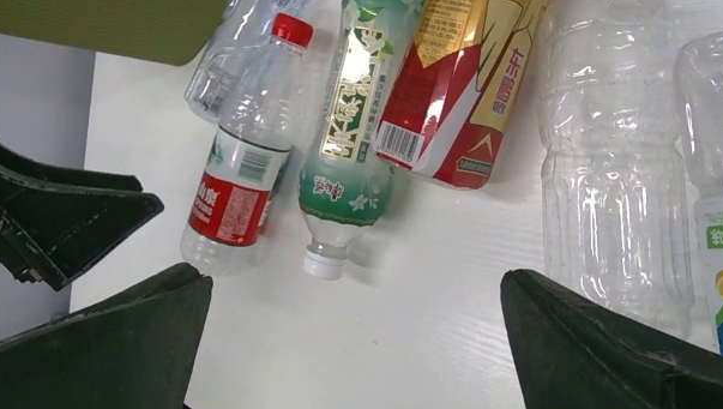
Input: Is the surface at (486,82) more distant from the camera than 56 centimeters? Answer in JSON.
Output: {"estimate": false}
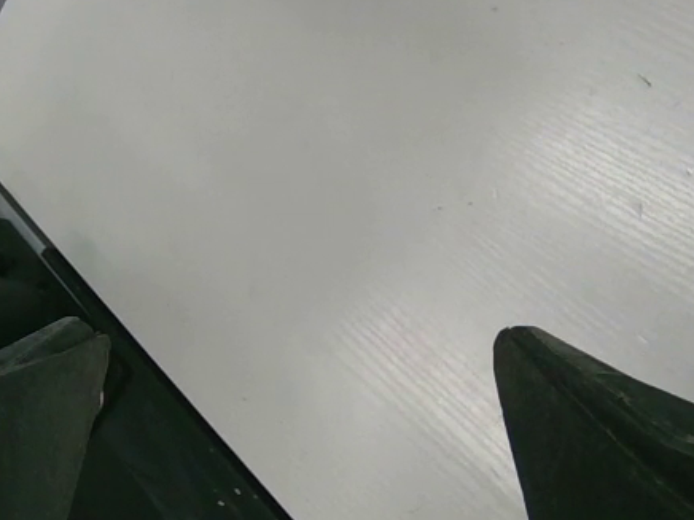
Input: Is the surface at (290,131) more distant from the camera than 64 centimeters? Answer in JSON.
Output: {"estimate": false}
